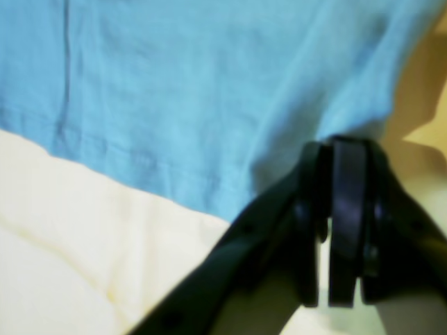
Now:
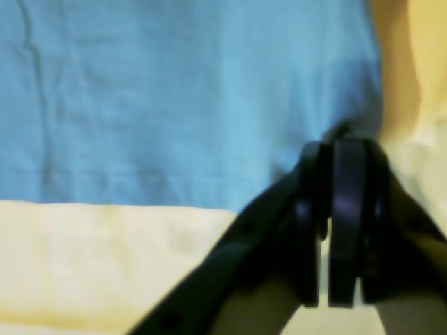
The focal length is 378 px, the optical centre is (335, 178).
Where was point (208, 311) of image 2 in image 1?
on the gripper
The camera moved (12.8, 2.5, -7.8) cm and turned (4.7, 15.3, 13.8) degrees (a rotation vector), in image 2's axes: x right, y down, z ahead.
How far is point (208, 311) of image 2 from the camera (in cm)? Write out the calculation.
Same point in image 1: it moves with the camera, so can't triangulate
Depth ≈ 6.1 cm
